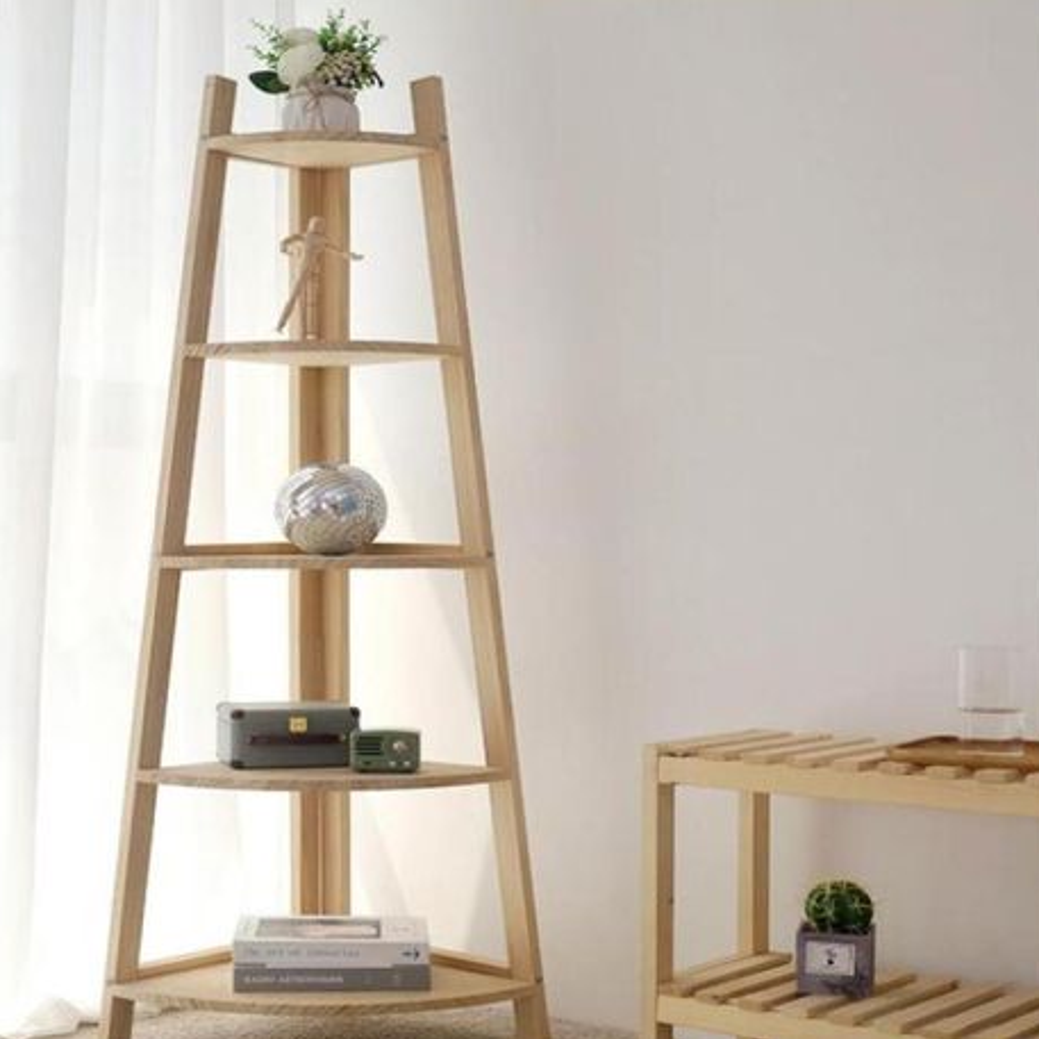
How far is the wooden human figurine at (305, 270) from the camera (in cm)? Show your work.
Opposite edges: (273, 330), (359, 251)
Actual span: about 18.3 cm
Apparent span = sqrt((359 - 273)^2 + (330 - 251)^2) = 117 px
Focal length: about 2110 px
Distance = focal length * actual span / apparent span = 2110 * 18.3 / 117 = 330.0 cm
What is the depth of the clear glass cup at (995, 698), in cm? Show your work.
Opposite edges: (982, 645), (994, 739)
Actual span: about 11.9 cm
Apparent span = sqrt((994 - 982)^2 + (739 - 645)^2) = 95 px
Distance = focal length * actual span / apparent span = 2110 * 11.9 / 95 = 264.3 cm
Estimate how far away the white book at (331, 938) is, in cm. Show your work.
Opposite edges: (232, 943), (429, 943)
Actual span: about 28.6 cm
Apparent span = 429 - 232 = 197 px
Distance = focal length * actual span / apparent span = 2110 * 28.6 / 197 = 306.3 cm
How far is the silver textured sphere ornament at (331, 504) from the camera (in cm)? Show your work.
Opposite edges: (274, 510), (388, 510)
Actual span: about 16.9 cm
Apparent span = 388 - 274 = 114 px
Distance = focal length * actual span / apparent span = 2110 * 16.9 / 114 = 312.8 cm
